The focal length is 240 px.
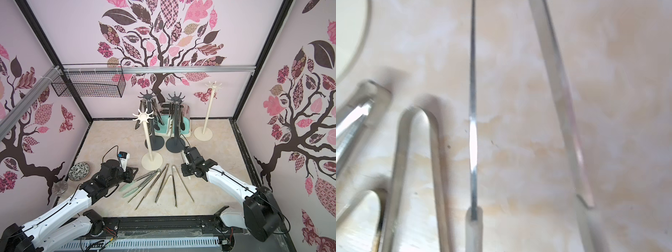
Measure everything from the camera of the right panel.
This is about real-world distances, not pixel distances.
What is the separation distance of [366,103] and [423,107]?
0.135ft

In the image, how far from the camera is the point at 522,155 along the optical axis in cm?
17.7

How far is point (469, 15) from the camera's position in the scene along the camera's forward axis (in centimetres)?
18.8

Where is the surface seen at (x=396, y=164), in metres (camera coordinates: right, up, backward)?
(-0.081, -0.027, -0.171)

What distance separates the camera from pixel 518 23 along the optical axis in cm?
18.7

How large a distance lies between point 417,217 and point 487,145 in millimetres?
73

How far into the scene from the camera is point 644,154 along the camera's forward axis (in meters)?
0.176

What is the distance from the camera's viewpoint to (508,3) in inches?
7.43

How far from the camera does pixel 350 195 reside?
17.6cm

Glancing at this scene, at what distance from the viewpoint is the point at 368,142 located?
17.9 cm

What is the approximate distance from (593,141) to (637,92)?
0.140 ft

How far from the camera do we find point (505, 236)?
0.563 ft

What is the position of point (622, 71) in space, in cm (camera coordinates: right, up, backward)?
(8.0, 3.4, -18.2)

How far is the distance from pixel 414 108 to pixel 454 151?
4.2 cm

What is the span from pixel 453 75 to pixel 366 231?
0.130 metres

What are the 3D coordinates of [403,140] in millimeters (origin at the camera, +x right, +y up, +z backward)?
(-76, -10, -174)

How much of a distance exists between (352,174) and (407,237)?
0.063 m

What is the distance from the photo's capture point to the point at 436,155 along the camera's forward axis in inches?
6.93
